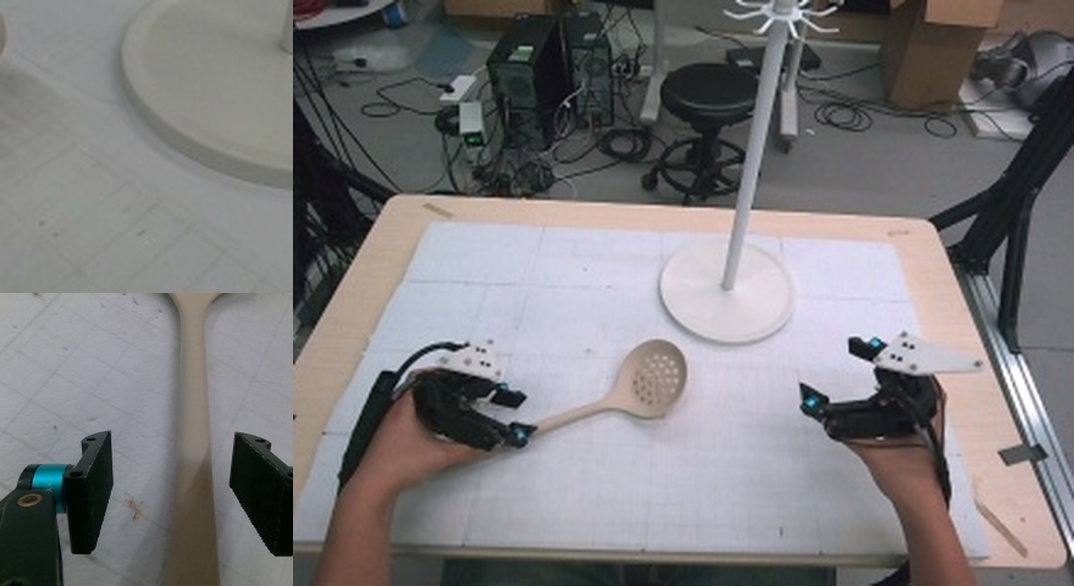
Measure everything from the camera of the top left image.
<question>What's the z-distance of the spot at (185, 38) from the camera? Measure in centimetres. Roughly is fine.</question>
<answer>33</answer>
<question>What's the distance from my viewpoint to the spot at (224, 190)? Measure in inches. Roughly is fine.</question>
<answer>10</answer>
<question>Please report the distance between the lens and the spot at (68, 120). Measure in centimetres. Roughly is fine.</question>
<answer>29</answer>
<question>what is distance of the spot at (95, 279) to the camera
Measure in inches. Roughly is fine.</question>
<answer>9</answer>
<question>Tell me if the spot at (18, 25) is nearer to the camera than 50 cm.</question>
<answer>yes</answer>
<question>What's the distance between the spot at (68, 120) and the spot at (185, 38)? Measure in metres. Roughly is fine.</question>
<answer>0.09</answer>
